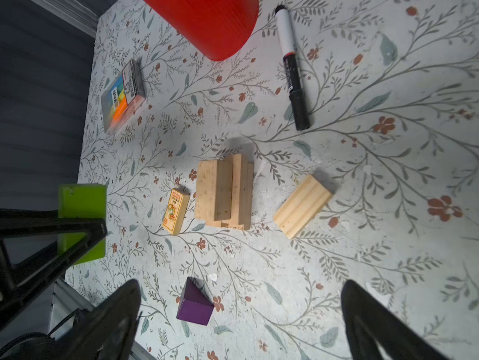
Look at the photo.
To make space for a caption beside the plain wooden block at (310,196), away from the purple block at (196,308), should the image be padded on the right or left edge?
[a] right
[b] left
a

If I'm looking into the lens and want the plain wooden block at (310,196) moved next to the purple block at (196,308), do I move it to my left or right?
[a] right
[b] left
a

